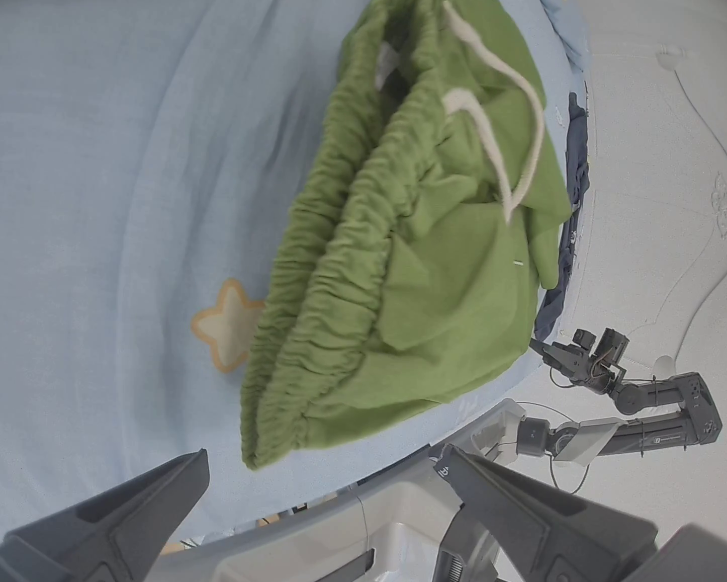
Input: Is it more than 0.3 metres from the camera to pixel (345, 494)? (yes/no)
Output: no
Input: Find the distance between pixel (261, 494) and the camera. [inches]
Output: 4.7 inches
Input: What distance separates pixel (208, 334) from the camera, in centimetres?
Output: 9.2 centimetres
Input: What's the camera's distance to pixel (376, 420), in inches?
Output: 4.6 inches
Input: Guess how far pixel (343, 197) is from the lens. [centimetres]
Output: 8.4 centimetres
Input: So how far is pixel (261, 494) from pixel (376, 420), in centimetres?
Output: 8.9 centimetres
